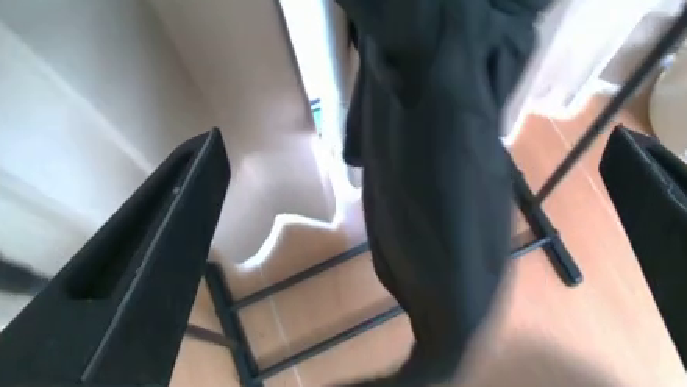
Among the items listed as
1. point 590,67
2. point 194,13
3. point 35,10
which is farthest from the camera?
point 590,67

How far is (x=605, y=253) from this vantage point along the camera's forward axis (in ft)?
3.920

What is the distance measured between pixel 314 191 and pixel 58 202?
0.483 meters

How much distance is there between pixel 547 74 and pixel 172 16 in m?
0.916

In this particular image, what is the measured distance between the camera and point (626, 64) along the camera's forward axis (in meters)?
1.230

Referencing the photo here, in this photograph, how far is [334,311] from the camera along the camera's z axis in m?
1.209

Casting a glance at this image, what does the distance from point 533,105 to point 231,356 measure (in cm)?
97.5

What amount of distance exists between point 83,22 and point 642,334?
1.220 m

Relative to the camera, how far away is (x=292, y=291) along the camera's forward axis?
48.70 inches

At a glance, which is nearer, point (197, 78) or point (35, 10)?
point (35, 10)

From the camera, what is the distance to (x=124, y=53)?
0.583 metres

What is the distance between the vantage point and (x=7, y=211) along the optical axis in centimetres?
78.6

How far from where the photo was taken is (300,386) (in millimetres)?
1158

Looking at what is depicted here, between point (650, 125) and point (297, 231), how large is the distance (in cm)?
96.9

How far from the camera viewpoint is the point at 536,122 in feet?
4.385

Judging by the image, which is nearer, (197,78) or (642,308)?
(197,78)

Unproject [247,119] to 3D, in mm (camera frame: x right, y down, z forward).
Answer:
(-151, -119, 819)

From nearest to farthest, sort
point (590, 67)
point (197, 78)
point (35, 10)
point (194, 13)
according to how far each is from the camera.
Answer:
point (35, 10) < point (194, 13) < point (197, 78) < point (590, 67)

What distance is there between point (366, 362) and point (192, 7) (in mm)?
857

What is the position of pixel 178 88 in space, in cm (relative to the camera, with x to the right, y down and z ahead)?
(-21.9, -14.2, 69.1)

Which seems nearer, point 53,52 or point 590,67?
point 53,52

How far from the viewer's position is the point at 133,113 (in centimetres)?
65.9

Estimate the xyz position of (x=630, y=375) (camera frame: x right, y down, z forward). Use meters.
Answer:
(0.632, 0.402, 1.097)
